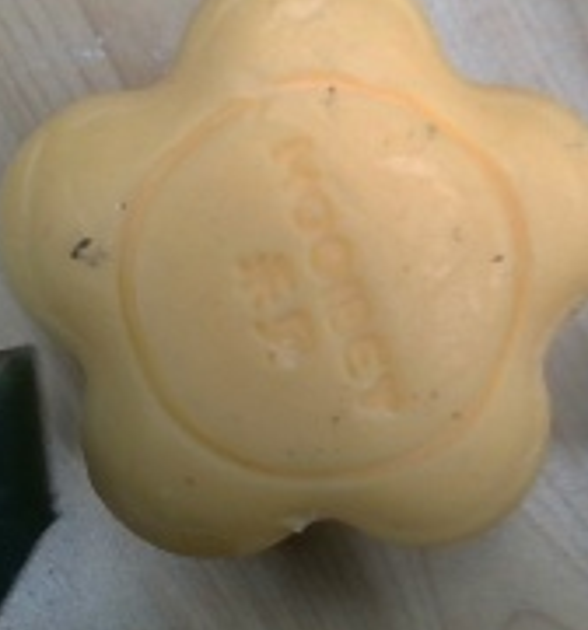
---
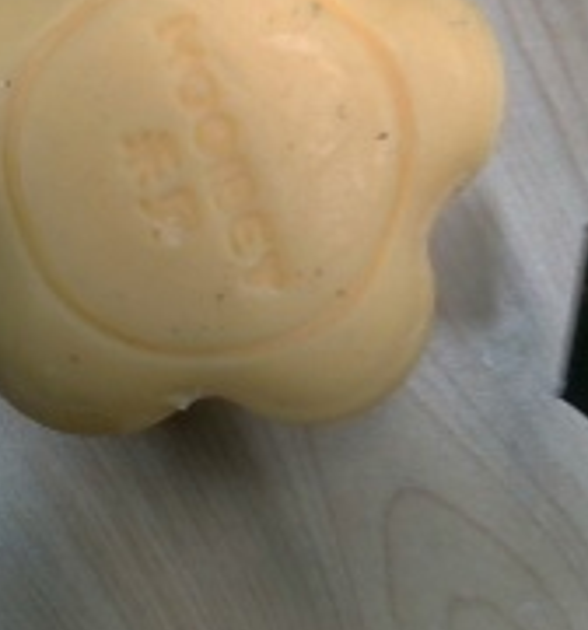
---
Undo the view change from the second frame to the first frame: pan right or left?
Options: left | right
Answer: right
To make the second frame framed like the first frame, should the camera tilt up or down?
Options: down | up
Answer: up
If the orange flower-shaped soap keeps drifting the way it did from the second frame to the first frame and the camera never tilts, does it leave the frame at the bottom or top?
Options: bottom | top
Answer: bottom
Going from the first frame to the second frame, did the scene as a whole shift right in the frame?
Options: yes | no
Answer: no
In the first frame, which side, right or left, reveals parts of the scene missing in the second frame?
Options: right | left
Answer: left
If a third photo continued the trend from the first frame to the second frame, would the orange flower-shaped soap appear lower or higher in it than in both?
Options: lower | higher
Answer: higher
